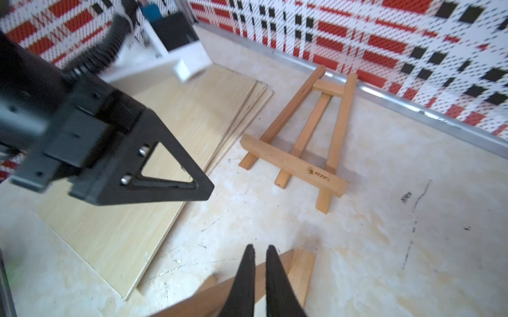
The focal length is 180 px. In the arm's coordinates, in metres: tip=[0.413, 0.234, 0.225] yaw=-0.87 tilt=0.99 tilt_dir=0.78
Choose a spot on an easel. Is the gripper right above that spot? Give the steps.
Easel: pixel (320, 177)
Where the gripper would land: (273, 262)
Gap right in the image: about 0.080 m
Gap up in the image: about 0.107 m
Image right, in the arm's axes = (cos(yaw), sin(yaw)) = (cos(-0.87), sin(-0.87)) = (0.645, -0.764)
Image up, in the arm's axes = (-sin(yaw), cos(yaw)) = (0.764, 0.645)
Move = gap right * image right + gap up * image up = 0.080 * (0.645, -0.764) + 0.107 * (0.764, 0.645) = (0.133, 0.008) m
Target = tip + move = (0.413, 0.234) + (0.133, 0.008) = (0.546, 0.242) m
Length of the move = sqrt(0.133^2 + 0.008^2) = 0.133 m
Lined up (within 0.02 m)? 0.133 >= 0.02, so no
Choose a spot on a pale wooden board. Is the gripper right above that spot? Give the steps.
Pale wooden board: pixel (115, 236)
Where the gripper would land: (273, 262)
Gap right in the image: about -0.281 m
Gap up in the image: about 0.037 m
Image right, in the arm's axes = (cos(yaw), sin(yaw)) = (cos(-0.87), sin(-0.87)) = (0.645, -0.764)
Image up, in the arm's axes = (-sin(yaw), cos(yaw)) = (0.764, 0.645)
Move = gap right * image right + gap up * image up = -0.281 * (0.645, -0.764) + 0.037 * (0.764, 0.645) = (-0.153, 0.239) m
Target = tip + move = (0.413, 0.234) + (-0.153, 0.239) = (0.260, 0.473) m
Length of the move = sqrt((-0.153)^2 + 0.239^2) = 0.284 m
Lined up (within 0.02 m)? 0.284 >= 0.02, so no
